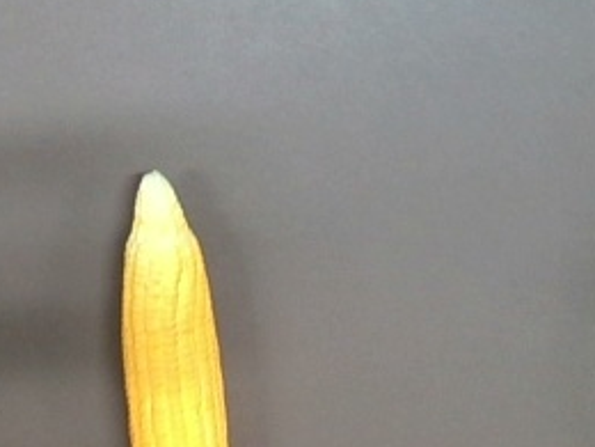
### For this image, determine the depth of the corn at (177,379). No need to be exact.
Approximately 17in.

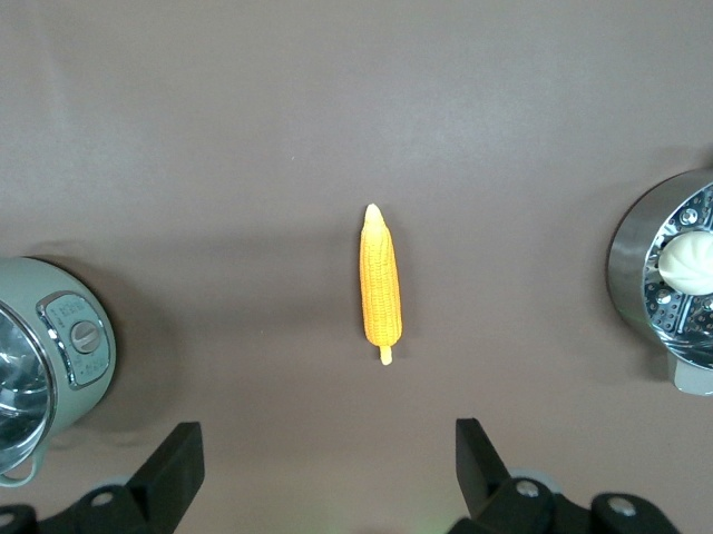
### For this image, determine the depth of the pot at (67,355). No need to be exact.
Approximately 20in.

